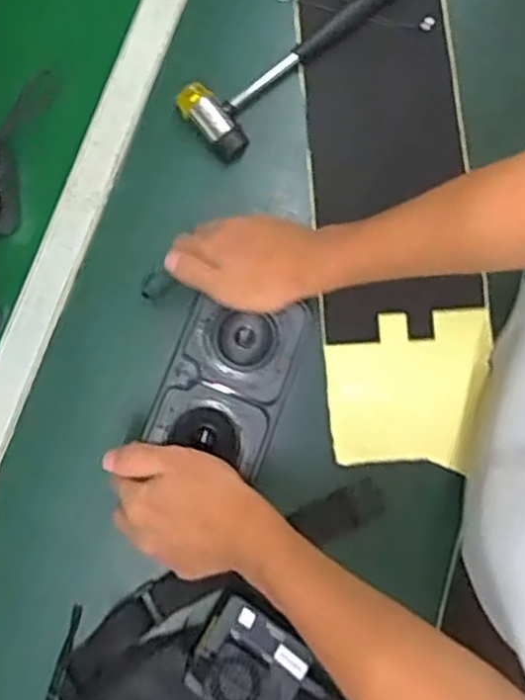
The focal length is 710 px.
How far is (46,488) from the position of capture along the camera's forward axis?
0.657 metres

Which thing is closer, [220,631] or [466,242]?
[466,242]

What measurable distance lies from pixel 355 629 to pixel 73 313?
354 millimetres

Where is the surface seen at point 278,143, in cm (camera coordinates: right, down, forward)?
(1.5, -20.2, 66.7)

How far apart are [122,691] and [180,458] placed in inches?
9.00

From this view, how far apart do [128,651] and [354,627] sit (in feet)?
0.900

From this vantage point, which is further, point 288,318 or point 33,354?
point 33,354

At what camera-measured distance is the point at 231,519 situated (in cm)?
51.8

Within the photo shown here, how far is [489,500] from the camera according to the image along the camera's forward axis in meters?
0.509

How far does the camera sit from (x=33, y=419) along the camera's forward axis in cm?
65.1

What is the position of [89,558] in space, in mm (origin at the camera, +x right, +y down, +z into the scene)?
(-151, 168, 669)

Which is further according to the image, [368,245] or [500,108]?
[500,108]

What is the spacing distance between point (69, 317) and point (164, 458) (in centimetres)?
18.2

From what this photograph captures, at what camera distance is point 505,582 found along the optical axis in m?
0.475

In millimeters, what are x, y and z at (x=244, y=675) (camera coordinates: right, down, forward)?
(-16, 236, 625)

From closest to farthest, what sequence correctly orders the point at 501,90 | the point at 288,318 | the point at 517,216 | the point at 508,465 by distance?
the point at 517,216 < the point at 508,465 < the point at 288,318 < the point at 501,90

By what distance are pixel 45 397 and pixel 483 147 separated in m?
0.471

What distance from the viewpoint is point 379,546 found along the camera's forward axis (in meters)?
0.669

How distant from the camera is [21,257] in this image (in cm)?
71.7

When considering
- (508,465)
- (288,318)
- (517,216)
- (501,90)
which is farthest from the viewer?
(501,90)

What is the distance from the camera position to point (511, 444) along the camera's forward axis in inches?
18.89

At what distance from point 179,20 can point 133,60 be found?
0.065 meters

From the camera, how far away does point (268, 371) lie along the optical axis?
1.910 feet
